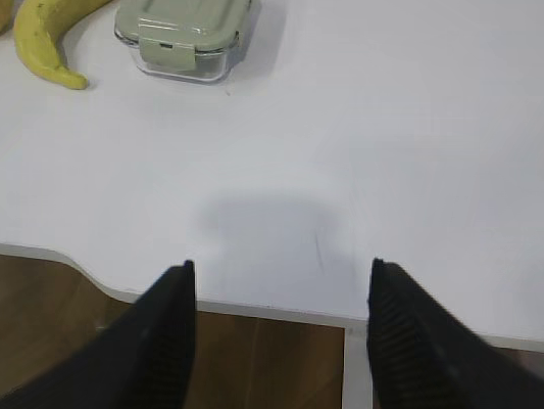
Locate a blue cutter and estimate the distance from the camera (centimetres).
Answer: not in view
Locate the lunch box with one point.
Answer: 193,16
